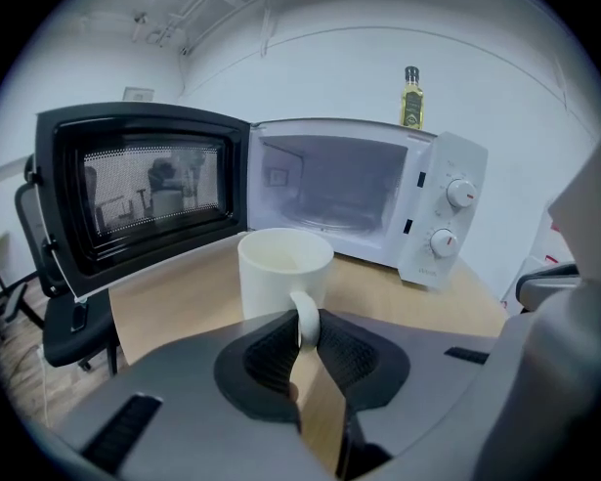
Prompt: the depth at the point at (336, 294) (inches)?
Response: It's 7.9 in away.

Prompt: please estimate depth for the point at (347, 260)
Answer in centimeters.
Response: 28.1 cm from the camera.

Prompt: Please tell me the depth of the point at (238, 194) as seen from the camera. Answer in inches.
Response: About 11.3 in from the camera.

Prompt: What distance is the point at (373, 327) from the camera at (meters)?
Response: Around 0.070 m.

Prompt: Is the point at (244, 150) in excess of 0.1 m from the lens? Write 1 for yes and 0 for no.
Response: 1

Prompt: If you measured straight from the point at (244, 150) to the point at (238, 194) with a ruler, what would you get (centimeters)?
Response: Around 9.0 cm, point to point.

